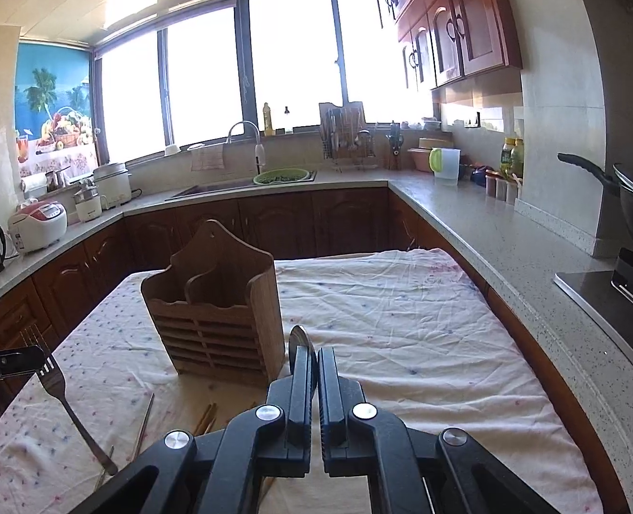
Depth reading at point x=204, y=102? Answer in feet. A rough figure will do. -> 6 ft.
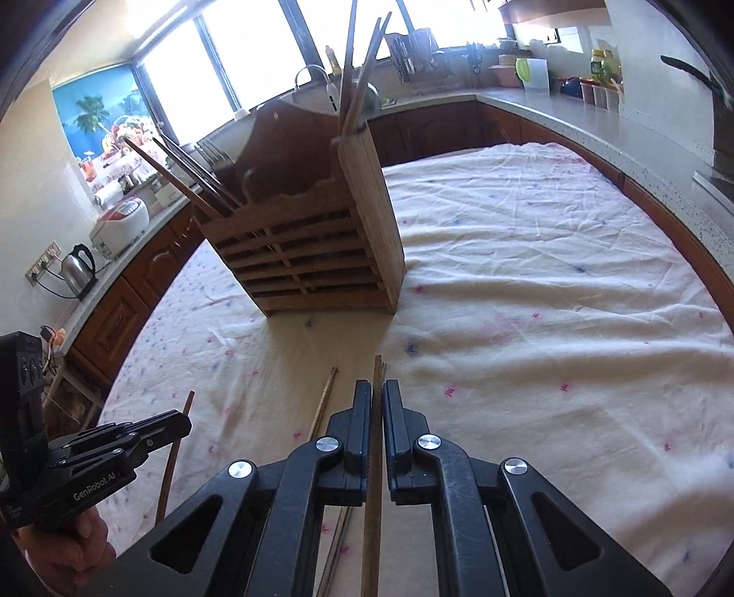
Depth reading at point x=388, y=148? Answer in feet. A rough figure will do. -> 4 ft.
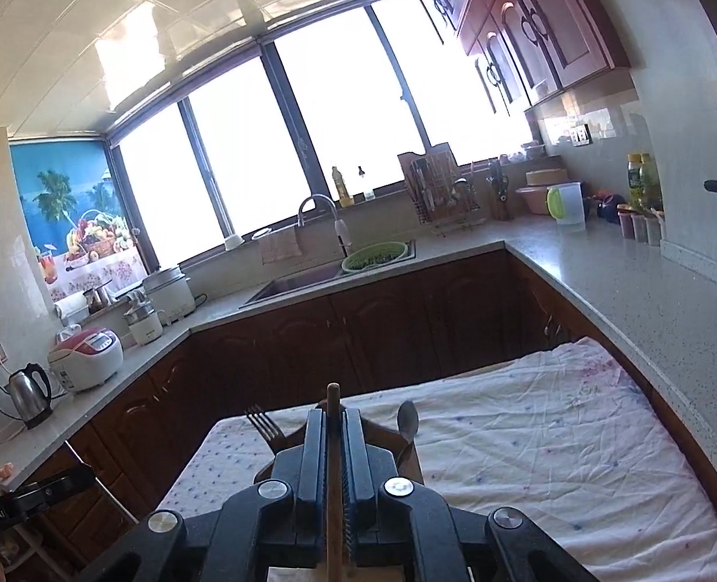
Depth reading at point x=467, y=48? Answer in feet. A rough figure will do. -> 5 ft.
